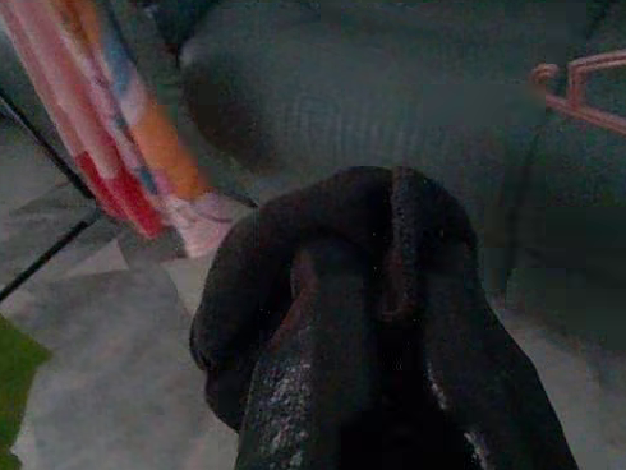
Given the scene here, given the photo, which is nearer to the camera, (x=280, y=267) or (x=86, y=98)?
(x=280, y=267)

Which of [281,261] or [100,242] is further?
[100,242]

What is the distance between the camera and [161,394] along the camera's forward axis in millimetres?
842

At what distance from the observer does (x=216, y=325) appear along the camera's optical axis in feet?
0.350

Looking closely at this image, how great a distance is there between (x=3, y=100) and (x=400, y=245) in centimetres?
102.3

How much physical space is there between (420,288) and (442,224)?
22 mm

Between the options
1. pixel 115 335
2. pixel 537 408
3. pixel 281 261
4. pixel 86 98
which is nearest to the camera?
pixel 537 408

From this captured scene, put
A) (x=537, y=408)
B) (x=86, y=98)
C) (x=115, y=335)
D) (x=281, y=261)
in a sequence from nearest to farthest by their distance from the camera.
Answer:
1. (x=537, y=408)
2. (x=281, y=261)
3. (x=86, y=98)
4. (x=115, y=335)

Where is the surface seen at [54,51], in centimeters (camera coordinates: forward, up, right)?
(51.8, 18.0, -25.3)

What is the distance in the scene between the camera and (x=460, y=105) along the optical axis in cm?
55.4

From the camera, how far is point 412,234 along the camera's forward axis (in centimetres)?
8.3

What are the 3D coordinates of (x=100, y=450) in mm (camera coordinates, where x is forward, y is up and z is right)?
(795, -322, -317)

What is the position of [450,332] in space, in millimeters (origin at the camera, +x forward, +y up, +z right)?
(63, -12, 17)

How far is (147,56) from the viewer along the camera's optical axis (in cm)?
82.1

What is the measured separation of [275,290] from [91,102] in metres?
0.520

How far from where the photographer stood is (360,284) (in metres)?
0.075

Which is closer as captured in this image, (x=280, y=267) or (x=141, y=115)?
(x=280, y=267)

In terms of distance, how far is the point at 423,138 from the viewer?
1.886ft

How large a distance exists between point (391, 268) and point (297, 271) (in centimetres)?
1.6

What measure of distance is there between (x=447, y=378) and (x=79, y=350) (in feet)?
3.209

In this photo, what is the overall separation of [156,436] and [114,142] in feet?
1.513

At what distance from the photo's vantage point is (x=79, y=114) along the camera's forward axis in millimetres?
540

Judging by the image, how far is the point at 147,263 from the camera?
3.392ft
